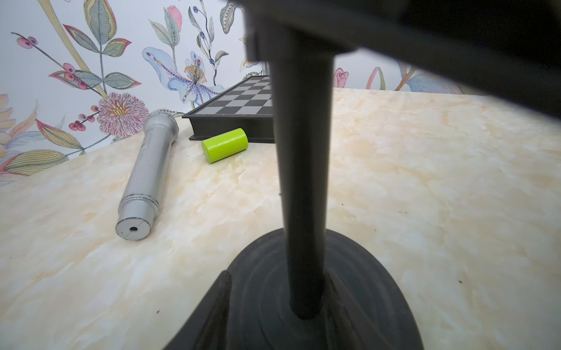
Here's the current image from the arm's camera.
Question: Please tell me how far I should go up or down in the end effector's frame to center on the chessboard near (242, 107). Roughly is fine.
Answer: 0.03 metres up

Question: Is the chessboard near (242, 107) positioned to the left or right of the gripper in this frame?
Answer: left

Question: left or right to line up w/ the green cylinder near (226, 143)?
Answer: left

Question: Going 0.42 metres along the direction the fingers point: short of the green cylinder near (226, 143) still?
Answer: no

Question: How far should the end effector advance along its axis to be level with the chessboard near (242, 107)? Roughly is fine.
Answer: 0.28 metres

